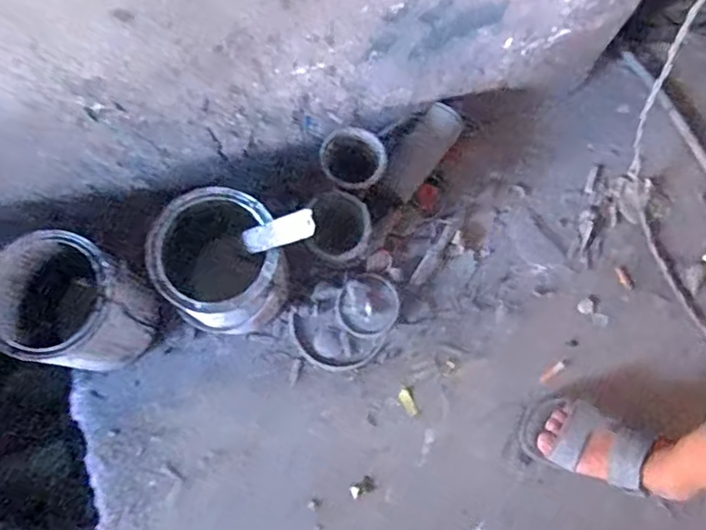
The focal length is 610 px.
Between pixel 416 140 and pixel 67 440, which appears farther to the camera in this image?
pixel 67 440

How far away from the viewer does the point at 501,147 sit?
40.86 inches

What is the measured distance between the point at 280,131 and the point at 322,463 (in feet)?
1.666

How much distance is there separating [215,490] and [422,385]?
354 mm

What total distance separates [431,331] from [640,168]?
458 millimetres

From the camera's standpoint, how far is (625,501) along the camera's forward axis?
0.949 m

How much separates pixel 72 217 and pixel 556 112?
0.827 m

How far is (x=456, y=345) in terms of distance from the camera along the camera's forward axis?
37.54 inches

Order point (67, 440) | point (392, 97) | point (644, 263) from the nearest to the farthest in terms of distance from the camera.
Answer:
point (392, 97) < point (644, 263) < point (67, 440)

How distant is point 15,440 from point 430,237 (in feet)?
2.864

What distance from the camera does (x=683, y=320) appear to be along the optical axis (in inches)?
38.71

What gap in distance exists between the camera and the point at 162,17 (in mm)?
595

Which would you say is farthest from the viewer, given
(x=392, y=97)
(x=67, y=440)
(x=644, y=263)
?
(x=67, y=440)

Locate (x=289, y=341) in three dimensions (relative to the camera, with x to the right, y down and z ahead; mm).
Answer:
(-101, 121, 958)

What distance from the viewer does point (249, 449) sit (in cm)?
92.4

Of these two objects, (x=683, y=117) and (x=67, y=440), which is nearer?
(x=683, y=117)

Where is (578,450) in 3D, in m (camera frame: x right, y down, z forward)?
(0.325, 0.268, 0.878)

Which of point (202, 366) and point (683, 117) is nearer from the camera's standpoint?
point (202, 366)

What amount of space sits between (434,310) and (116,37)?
0.591 meters

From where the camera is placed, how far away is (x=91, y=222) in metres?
0.946

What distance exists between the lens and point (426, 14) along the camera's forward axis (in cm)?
73.9

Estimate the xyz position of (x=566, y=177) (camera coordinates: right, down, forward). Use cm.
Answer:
(36.5, -14.9, 104.0)

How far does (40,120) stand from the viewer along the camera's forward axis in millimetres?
695
